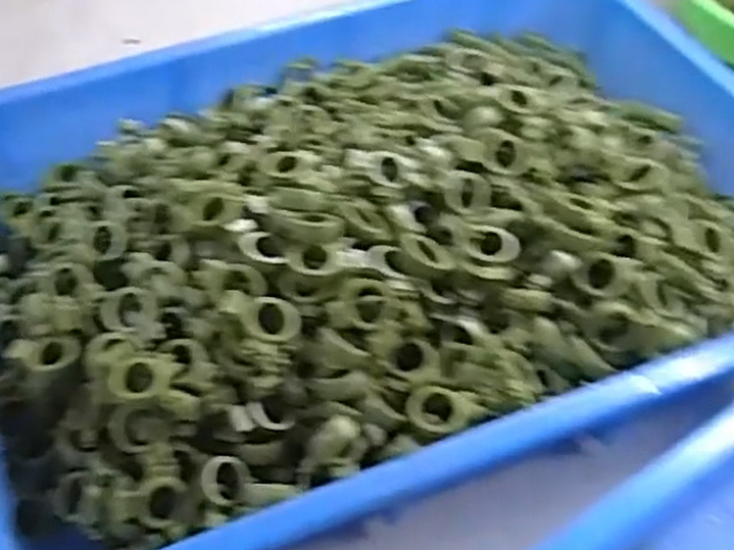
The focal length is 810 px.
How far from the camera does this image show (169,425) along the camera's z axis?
400 millimetres

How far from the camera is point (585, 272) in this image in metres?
0.49

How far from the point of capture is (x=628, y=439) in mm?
516

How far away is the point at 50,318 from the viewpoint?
0.43 metres

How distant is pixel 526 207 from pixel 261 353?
0.20 metres

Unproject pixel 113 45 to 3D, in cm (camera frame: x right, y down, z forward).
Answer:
(-22.6, -20.5, 70.2)

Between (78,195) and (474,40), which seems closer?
(78,195)

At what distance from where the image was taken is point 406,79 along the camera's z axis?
0.65 meters

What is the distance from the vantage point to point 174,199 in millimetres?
466

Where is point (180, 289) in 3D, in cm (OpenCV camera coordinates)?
(-10.1, 0.8, 42.8)

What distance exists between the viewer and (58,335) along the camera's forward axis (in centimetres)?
43.0

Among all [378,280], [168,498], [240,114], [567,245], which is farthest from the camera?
[240,114]

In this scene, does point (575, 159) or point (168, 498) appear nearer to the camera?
point (168, 498)

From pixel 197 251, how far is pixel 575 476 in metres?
0.27

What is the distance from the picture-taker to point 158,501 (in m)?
0.40

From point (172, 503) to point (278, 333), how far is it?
0.340 feet

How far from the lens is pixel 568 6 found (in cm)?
71.0

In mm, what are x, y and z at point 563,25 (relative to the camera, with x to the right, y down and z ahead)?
(155, -206, 723)

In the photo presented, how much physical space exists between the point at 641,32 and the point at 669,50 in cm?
2.7

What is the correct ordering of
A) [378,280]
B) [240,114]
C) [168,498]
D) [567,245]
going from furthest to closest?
[240,114]
[567,245]
[378,280]
[168,498]

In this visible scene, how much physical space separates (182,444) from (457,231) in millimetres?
196

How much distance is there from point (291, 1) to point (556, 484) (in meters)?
0.54

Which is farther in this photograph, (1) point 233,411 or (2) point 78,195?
(2) point 78,195
